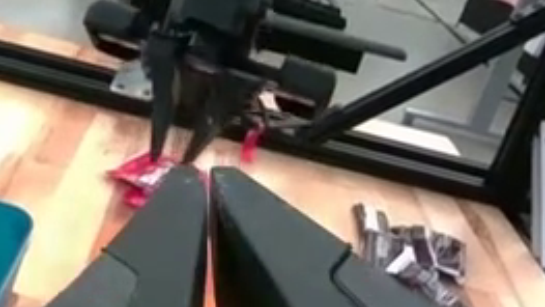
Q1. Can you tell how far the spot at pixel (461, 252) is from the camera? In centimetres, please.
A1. 65.9 centimetres

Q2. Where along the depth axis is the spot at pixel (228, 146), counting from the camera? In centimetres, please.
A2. 72.5 centimetres

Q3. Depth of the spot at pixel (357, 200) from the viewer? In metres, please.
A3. 0.704 metres

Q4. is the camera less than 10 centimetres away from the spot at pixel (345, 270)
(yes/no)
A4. Yes

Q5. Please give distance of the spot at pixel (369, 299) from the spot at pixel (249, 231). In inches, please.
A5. 0.8 inches

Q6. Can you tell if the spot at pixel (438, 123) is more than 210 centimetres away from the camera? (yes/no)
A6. Yes

